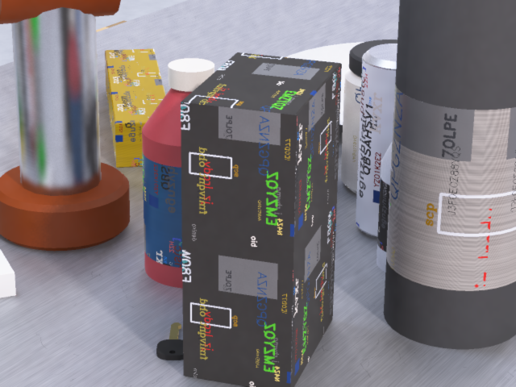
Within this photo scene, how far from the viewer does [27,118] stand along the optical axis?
0.97 meters

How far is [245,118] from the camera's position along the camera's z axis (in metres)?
0.75

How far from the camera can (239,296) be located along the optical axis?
31.10 inches

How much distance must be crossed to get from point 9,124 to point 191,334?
0.47 m

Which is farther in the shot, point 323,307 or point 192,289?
point 323,307

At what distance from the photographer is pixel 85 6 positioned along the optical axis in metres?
0.94

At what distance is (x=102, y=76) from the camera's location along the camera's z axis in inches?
53.17

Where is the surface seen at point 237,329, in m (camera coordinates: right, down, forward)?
(-0.012, 0.078, 0.798)

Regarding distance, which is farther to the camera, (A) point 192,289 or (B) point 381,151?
(B) point 381,151

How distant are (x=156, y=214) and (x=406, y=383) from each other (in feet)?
0.68

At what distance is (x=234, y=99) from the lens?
75.9 cm

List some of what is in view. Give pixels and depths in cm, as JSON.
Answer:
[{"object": "key", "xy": [171, 345], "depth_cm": 84.9}]

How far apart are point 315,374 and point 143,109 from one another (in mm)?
387

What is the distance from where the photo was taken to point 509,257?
841 mm

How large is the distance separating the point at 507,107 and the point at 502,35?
0.144 ft

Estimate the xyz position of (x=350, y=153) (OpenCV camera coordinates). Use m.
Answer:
(0.071, -0.031, 1.069)

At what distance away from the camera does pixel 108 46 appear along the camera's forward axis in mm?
1443
